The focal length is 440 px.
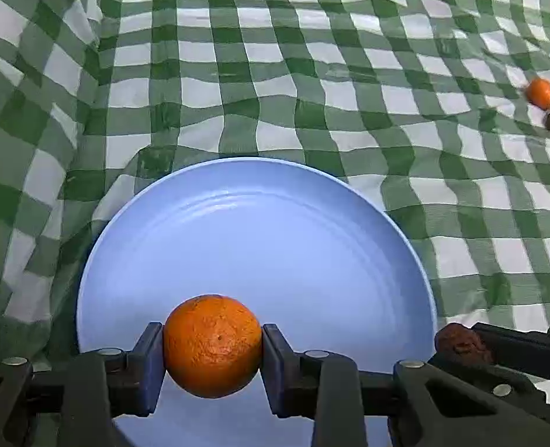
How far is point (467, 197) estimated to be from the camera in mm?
329

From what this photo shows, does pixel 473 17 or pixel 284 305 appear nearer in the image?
pixel 284 305

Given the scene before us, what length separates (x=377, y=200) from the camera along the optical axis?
311mm

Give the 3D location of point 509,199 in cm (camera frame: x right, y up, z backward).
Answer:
(20.3, 2.1, -33.7)

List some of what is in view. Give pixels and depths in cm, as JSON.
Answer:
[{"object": "light blue plate", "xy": [275, 235], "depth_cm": 27.3}, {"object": "date", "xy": [464, 345], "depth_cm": 18.0}, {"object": "green-and-white checked cloth", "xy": [287, 13], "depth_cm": 42.8}]

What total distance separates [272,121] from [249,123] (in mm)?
19

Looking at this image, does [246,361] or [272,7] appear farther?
[272,7]

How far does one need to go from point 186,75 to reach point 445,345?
28.9cm

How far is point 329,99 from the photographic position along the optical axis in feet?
1.189

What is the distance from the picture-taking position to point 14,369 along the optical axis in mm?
81

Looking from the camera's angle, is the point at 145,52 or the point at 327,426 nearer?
the point at 327,426

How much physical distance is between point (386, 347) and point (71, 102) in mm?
264

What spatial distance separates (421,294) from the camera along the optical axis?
9.87 inches

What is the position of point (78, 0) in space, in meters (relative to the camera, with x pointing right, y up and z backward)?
(-0.159, 0.190, -0.305)

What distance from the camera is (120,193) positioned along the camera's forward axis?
263 mm

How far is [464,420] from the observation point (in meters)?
0.070

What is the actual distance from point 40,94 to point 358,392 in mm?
239

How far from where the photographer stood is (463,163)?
348 mm
